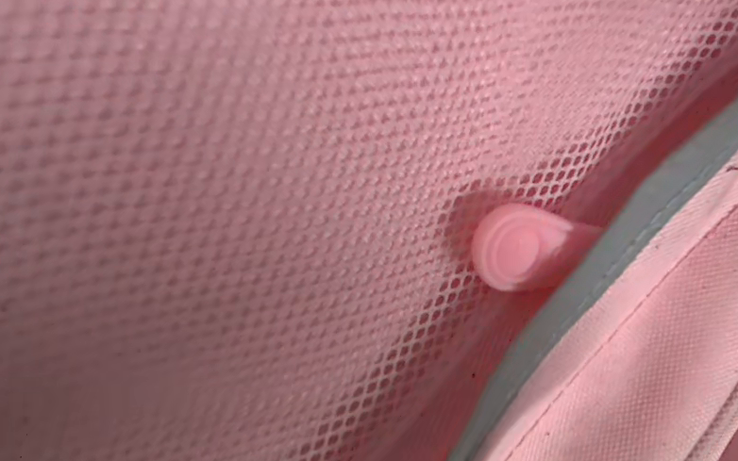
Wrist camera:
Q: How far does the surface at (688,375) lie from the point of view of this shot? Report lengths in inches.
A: roughly 4.8 in
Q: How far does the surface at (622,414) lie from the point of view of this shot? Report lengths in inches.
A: roughly 4.8 in
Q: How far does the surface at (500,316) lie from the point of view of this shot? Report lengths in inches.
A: roughly 4.4 in
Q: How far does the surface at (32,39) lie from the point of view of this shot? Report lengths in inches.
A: roughly 2.9 in
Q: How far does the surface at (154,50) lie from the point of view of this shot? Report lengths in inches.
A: roughly 3.0 in
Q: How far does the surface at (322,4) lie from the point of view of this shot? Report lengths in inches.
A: roughly 3.2 in
